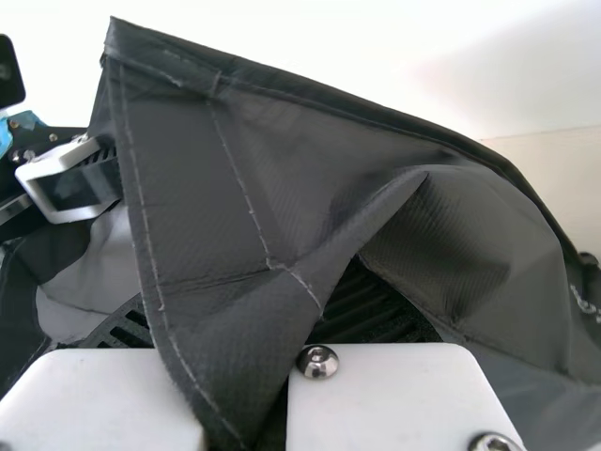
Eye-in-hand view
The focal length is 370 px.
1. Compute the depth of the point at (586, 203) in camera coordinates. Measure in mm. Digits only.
347
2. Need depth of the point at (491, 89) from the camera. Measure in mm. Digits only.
372
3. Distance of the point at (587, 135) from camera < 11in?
nope
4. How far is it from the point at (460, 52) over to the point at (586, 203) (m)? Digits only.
0.186
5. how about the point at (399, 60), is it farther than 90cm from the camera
nope
